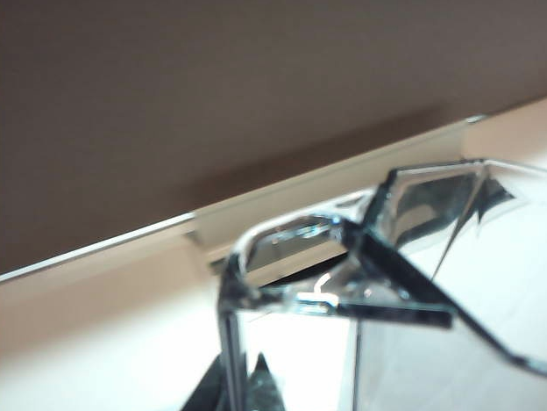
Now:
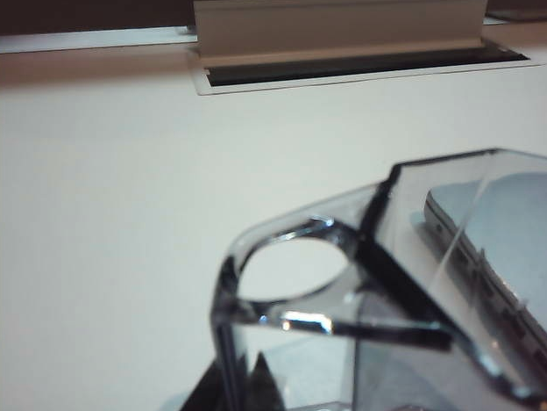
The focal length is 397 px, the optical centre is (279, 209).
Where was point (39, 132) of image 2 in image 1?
out of view
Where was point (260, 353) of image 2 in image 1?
moved
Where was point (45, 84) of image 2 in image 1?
[50, 342]
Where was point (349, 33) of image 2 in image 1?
[336, 189]
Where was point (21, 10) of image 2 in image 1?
out of view
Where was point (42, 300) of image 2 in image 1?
out of view
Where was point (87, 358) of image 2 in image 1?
out of view
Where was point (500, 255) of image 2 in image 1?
out of view
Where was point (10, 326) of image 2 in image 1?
out of view
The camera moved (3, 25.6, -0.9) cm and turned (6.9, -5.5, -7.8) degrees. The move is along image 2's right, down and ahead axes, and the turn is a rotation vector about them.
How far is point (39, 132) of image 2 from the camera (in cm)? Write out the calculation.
Same point in image 1: out of view, so can't triangulate
Estimated depth ≈ 30.8 cm
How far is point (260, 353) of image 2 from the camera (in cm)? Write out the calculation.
Same point in image 1: it moved, so can't triangulate
Estimated depth ≈ 16.7 cm
